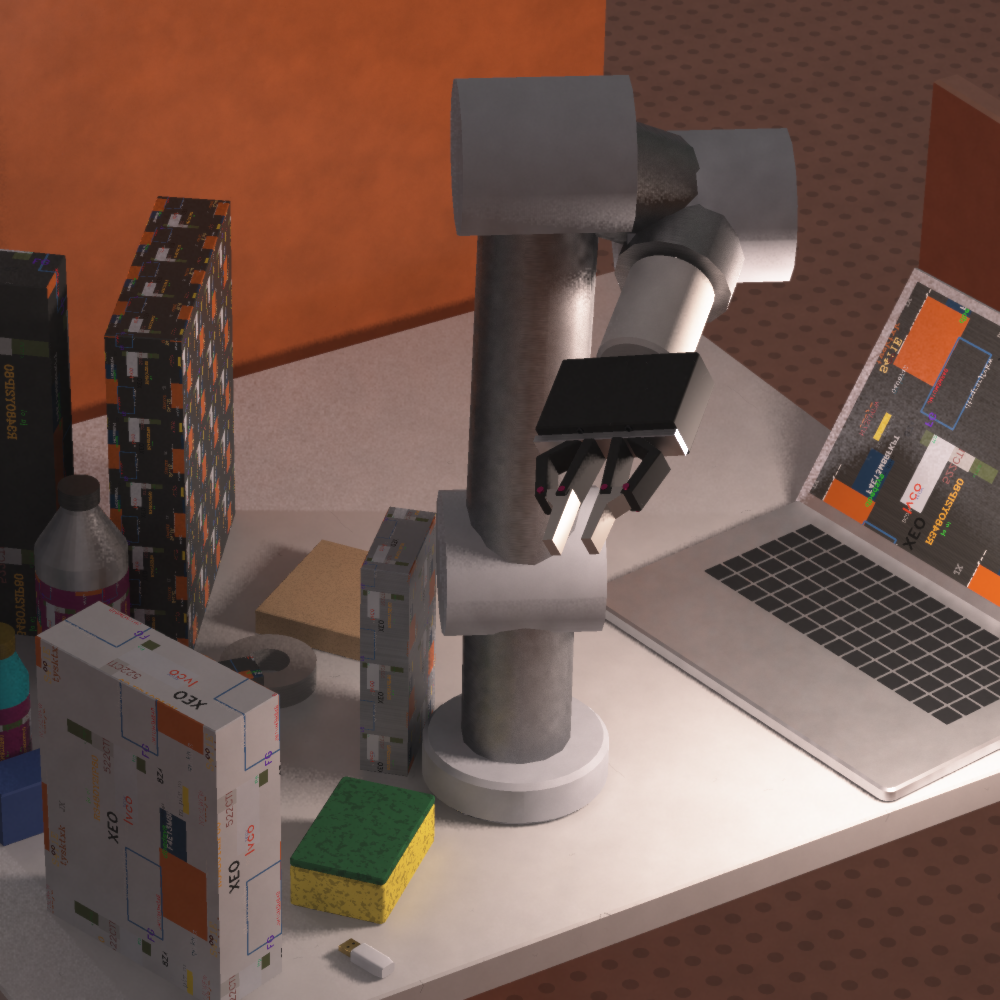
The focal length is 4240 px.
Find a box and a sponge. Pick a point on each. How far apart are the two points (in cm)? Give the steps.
Box: pixel (397, 640), depth ~ 296.1 cm
Sponge: pixel (362, 850), depth ~ 287.6 cm
Offset in the image plane ~ 14.1 cm
Depth offset = 296.1 - 287.6 = 8.5 cm
Distance = sqrt(offset in the image plane**2 + depth offset**2) = sqrt(14.1**2 + 8.5**2) = 16.5 cm
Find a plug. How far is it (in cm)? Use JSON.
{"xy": [367, 958], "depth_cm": 282.2}
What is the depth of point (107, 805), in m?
2.780
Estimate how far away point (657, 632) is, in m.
3.166
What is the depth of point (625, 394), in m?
2.638
